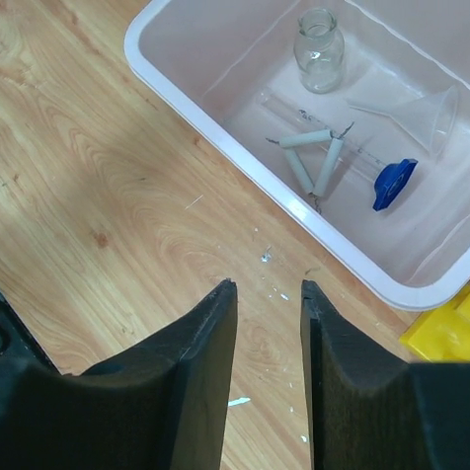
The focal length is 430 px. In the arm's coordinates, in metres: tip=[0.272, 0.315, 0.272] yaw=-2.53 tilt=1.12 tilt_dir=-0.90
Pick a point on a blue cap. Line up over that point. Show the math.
Blue cap: at (395, 175)
Spot straight below the gripper: (312, 322)
Error right in the picture: about 0.075 m
Error up in the picture: about 0.119 m
Picture right, in the arm's axes = (cos(yaw), sin(yaw)) = (cos(-2.53), sin(-2.53)) = (-0.819, -0.574)
Picture up, in the arm's axes = (-sin(yaw), cos(yaw)) = (0.574, -0.819)
Move = error right * picture right + error up * picture up = 0.075 * (-0.819, -0.574) + 0.119 * (0.574, -0.819) = (0.007, -0.141) m
New position = tip + move = (0.272, 0.315) + (0.007, -0.141) = (0.279, 0.174) m
Distance to move = sqrt(0.007^2 + (-0.141)^2) = 0.141 m
Lined up before the move (within 0.02 m)? 0.141 >= 0.02, so no
